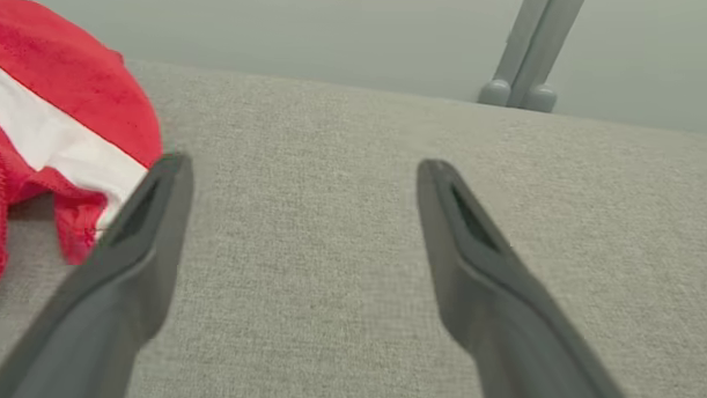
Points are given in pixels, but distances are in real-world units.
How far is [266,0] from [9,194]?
475mm

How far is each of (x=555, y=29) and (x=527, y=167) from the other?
1.349ft

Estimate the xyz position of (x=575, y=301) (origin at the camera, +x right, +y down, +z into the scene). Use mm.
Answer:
(105, 48, 291)

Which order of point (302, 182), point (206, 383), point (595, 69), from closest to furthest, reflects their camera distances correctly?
point (206, 383), point (302, 182), point (595, 69)

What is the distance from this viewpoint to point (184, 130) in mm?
332

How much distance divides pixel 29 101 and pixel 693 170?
0.44 meters

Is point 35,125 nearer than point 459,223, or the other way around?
point 459,223

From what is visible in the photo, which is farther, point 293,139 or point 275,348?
point 293,139

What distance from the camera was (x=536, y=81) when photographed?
2.509 feet

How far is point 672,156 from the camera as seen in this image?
44.3cm

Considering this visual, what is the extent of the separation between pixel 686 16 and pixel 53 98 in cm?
73.8

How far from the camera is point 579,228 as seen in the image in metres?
0.34

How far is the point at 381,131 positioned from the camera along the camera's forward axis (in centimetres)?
37.9

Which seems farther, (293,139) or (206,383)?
(293,139)

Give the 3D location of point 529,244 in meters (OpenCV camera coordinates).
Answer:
(0.091, 0.023, 0.315)

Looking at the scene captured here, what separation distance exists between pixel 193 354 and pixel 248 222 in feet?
0.25

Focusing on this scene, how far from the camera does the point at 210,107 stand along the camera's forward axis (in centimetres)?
36.2

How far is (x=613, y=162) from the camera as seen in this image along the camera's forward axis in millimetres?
410

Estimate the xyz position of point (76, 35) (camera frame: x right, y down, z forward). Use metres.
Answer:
(-0.152, -0.090, 0.287)

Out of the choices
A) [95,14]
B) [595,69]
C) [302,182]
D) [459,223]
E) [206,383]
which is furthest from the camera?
[595,69]

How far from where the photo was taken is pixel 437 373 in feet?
0.80

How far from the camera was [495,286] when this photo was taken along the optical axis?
0.258ft

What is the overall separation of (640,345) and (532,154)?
151mm
